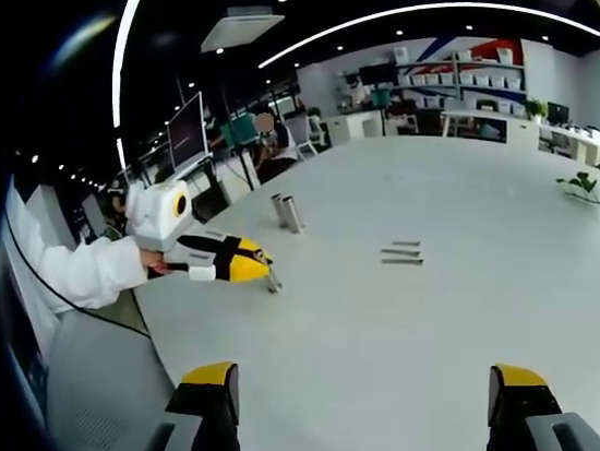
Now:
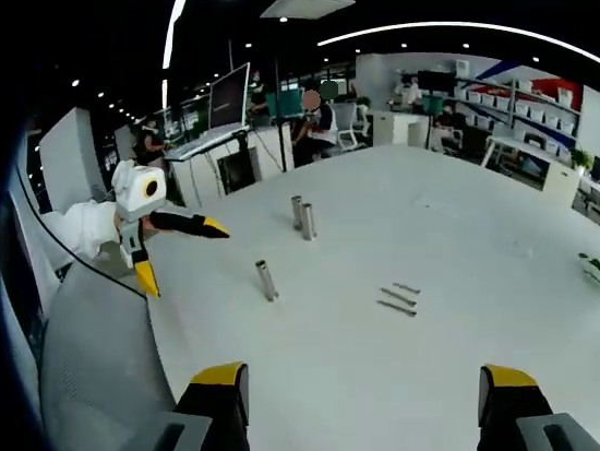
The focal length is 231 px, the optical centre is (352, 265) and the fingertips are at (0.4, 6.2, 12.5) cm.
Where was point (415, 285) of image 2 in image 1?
[413, 238]
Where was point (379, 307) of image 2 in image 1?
[384, 265]
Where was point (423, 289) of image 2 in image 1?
[422, 240]
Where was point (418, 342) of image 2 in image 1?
[429, 290]
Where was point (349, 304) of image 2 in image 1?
[354, 271]
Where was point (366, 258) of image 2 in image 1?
[358, 230]
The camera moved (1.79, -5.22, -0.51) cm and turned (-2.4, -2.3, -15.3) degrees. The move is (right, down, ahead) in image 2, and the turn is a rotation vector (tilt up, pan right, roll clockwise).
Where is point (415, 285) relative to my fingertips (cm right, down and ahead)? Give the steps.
Same point in image 1: (413, 238)
Lens distortion: small
With the camera's turn undone = (413, 238) rotated by (2.4, 2.3, 15.3) degrees = (430, 246)
Shift in y = 246 - 285 = -39 px
Pixels from centre = 246 - 265 = -19 px
Depth = (focal length · move down - pixels from centre · move ahead) / shift = (231 · (-5.22) - (-19) · (-0.51)) / (-39) = (-1205.82 - 9.69) / (-39) = -1215.51 / (-39) = 31.2 cm
Right of the camera ≈ 8.7 cm
Down from the camera ≈ 2.7 cm
Offset = (right, down, depth) - fingertips = (8.7, 2.7, 31.2) - (0.4, 6.2, 12.5) = (8.3, -3.5, 18.7) cm
Between the fingers? no
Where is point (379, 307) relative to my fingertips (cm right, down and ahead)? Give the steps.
Same point in image 1: (384, 265)
Lens distortion: small
With the camera's turn undone = (384, 265) rotated by (2.4, 2.3, 15.3) degrees = (394, 265)
Shift in y = 265 - 307 = -42 px
Pixels from centre = 265 - 265 = 0 px
Depth = (focal length · move down - pixels from centre · move ahead) / shift = (231 · (-5.22) - 0 · (-0.51)) / (-42) = (-1205.82 - 0) / (-42) = -1205.82 / (-42) = 28.7 cm
Right of the camera = (x - centre x) · depth / focal length = (379 - 352) · 28.7 / 231 = 3.4 cm
Down from the camera = (y - centre y) · depth / focal length = (307 - 265) · 28.7 / 231 = 5.2 cm
Offset = (right, down, depth) - fingertips = (3.4, 5.2, 28.7) - (0.4, 6.2, 12.5) = (3.0, -1.0, 16.2) cm
Between the fingers? no
